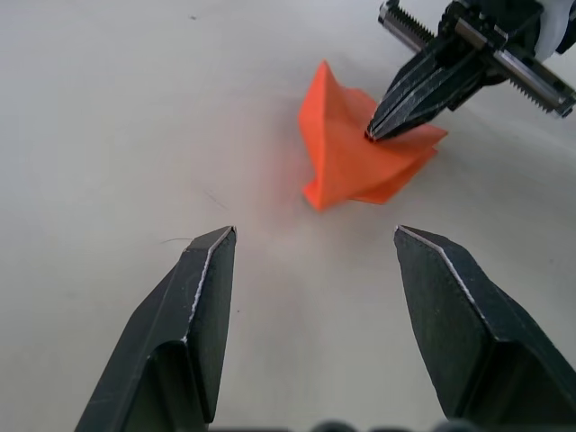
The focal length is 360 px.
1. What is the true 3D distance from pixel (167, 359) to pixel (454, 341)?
It comes to 53 millimetres.
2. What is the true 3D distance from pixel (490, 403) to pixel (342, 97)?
It comes to 173 millimetres.
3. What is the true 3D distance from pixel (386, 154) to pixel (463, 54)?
It comes to 63 millimetres.
